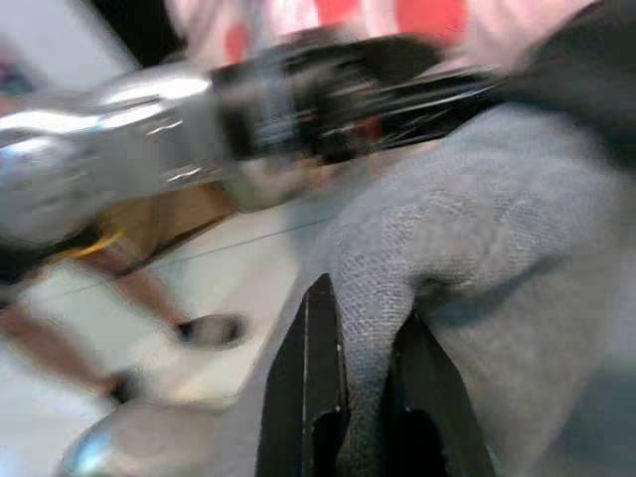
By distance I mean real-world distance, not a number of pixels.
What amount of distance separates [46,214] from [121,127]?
56mm

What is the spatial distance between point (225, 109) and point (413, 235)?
0.13m

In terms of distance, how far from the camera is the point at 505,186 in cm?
9.0

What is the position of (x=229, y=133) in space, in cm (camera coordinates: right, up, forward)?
(-4.1, 4.6, 18.5)

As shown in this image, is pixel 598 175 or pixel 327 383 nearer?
pixel 327 383

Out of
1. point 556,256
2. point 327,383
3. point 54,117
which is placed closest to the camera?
point 327,383

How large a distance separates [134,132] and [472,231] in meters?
0.15

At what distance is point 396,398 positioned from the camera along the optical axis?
6.8cm

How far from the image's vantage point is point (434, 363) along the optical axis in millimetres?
70

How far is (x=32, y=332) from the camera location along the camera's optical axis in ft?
2.81

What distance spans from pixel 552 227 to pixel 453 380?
4.5cm

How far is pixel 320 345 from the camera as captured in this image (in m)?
0.07

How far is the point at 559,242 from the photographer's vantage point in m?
0.09

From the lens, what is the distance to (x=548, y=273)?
0.308 feet

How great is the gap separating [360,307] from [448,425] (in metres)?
0.02

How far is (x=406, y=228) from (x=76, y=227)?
0.18 metres

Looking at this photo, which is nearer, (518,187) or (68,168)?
(518,187)

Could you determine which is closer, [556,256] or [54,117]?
[556,256]

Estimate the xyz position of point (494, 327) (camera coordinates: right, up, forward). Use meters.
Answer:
(0.041, -0.021, 0.093)

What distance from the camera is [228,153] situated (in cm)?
19.1

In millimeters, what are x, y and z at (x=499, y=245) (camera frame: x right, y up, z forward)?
(37, -2, 81)

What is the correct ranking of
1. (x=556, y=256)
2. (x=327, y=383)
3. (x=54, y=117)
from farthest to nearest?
(x=54, y=117)
(x=556, y=256)
(x=327, y=383)

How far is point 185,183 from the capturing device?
0.20 metres
